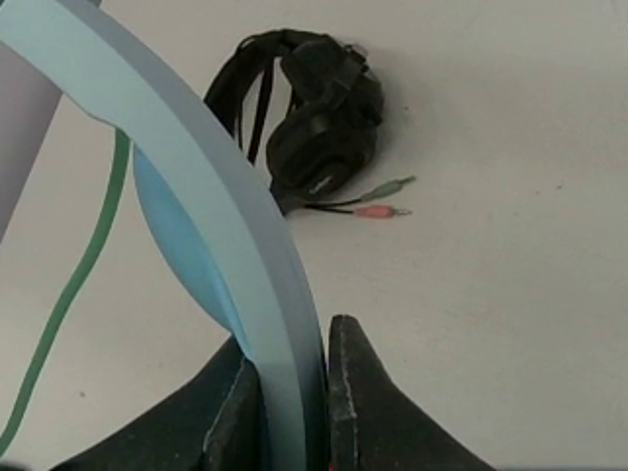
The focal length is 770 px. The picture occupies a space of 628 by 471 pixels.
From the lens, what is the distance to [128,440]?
86 millimetres

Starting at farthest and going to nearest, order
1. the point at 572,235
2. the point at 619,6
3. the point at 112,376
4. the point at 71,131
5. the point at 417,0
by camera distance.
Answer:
the point at 71,131 > the point at 112,376 > the point at 417,0 > the point at 619,6 > the point at 572,235

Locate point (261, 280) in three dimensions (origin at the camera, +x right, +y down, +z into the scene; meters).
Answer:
(-0.008, 0.006, 0.111)

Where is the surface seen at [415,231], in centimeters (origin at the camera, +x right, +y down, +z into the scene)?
(7.7, -0.3, 57.6)

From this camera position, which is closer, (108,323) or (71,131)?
(108,323)

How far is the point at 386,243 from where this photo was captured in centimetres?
58.9

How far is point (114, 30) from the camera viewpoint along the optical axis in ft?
0.363

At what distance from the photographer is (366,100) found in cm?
58.7

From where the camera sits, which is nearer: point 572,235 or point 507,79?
point 572,235

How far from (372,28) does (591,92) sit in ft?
0.716

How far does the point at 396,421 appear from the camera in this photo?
0.302 ft

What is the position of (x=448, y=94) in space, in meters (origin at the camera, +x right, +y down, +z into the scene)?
(0.106, -0.110, 0.599)

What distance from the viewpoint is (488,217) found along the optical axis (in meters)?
0.543

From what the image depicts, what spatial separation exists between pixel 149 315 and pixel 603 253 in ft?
1.374

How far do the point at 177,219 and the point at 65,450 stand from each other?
68.5 centimetres

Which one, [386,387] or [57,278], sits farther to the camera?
[57,278]

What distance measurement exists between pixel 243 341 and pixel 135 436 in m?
0.030

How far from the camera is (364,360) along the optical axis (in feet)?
0.384

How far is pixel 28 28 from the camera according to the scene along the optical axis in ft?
0.350

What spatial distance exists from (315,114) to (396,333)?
17.4 cm

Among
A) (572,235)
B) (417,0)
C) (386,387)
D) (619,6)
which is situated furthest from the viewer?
(417,0)

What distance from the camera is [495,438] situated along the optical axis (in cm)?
48.7

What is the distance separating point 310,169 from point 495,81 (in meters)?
0.156
